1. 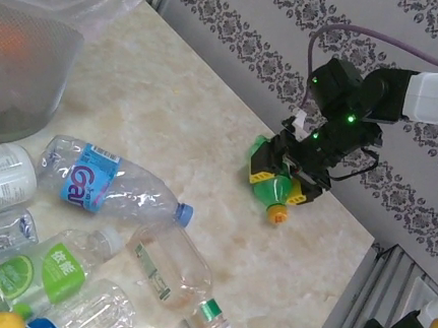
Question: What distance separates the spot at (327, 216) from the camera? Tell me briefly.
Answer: It's about 73 centimetres away.

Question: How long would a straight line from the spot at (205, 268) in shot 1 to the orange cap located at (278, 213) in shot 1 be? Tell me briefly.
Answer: Roughly 19 centimetres.

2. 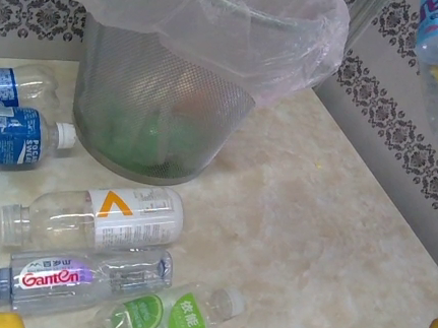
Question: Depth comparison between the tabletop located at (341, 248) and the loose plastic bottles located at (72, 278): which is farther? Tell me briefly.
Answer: The tabletop is the more distant one.

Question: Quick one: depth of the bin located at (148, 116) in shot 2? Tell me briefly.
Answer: Roughly 44 centimetres from the viewpoint.

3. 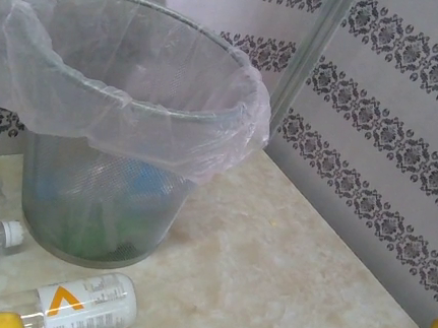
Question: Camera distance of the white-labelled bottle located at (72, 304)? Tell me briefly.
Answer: 41 centimetres or so.

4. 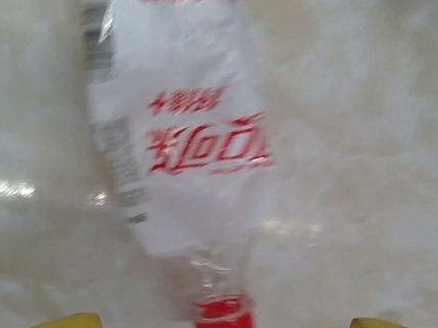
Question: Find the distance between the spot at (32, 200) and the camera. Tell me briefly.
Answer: It's about 18 centimetres away.

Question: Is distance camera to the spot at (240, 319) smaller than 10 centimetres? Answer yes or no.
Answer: No.

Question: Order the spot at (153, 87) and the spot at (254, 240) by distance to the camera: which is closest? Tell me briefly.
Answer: Closer: the spot at (153, 87)

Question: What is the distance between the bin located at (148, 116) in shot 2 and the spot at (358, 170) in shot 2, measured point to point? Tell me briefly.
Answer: It comes to 49 centimetres.

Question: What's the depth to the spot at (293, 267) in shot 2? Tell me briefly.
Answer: 56 centimetres.

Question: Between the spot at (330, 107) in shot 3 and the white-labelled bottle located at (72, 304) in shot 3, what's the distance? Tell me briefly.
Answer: Somewhere around 63 centimetres.

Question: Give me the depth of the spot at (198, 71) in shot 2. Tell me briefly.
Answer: Close to 39 centimetres.

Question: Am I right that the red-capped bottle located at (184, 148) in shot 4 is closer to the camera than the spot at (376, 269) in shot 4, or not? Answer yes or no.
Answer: Yes.

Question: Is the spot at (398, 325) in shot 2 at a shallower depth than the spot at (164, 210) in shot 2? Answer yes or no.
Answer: No.

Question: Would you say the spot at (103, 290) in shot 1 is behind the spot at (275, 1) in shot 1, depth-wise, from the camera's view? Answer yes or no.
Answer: No.

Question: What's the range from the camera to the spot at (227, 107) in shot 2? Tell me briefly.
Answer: Looks like 44 centimetres.

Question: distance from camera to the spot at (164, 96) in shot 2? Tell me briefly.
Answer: Close to 42 centimetres.

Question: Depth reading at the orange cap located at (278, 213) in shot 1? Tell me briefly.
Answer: 62 centimetres.

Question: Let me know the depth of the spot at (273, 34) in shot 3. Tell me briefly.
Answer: Its depth is about 77 centimetres.

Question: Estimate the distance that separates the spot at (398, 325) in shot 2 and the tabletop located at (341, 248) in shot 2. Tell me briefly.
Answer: Somewhere around 14 centimetres.

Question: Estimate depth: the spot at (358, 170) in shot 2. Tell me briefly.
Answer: Somewhere near 78 centimetres.

